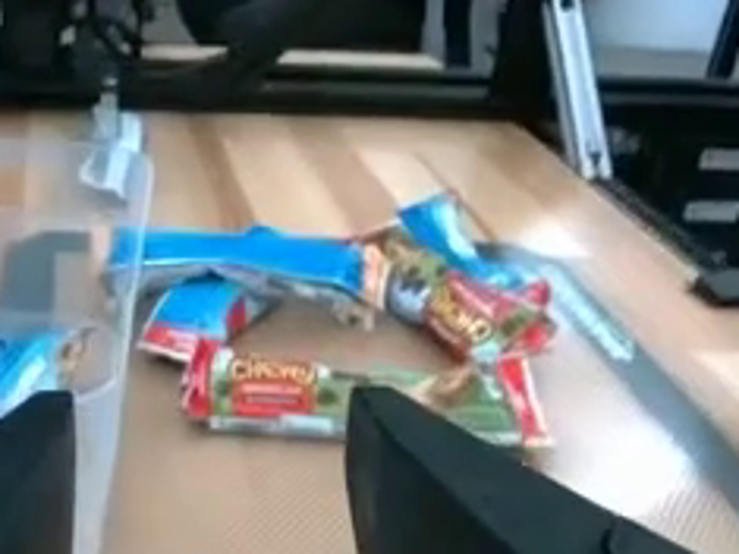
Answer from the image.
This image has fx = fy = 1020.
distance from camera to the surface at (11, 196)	0.56 m
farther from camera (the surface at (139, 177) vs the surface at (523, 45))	the surface at (523, 45)
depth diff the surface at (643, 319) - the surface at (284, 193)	-0.09 m
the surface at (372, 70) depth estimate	0.84 m
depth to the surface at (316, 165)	0.68 m
